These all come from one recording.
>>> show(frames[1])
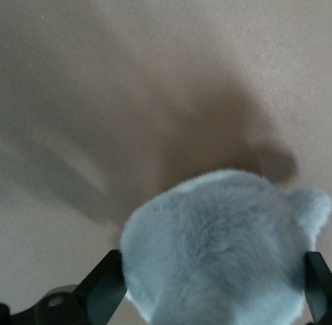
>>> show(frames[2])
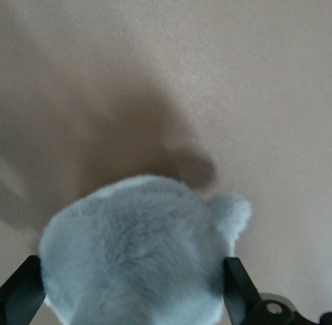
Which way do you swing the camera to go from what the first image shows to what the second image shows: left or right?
right

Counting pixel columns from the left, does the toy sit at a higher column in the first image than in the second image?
yes

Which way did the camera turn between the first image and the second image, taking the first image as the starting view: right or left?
right

